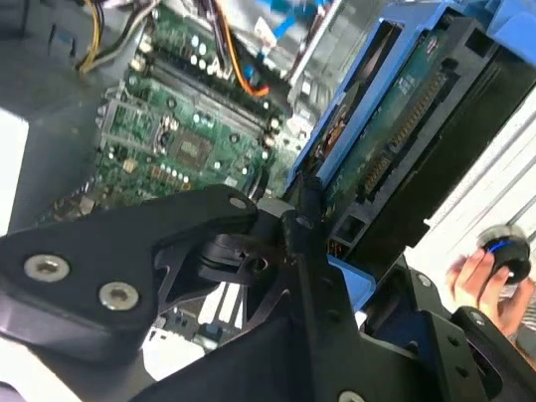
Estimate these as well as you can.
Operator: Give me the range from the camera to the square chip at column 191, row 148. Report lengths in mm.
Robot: roughly 448 mm
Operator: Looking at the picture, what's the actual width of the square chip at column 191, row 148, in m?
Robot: roughly 0.040 m
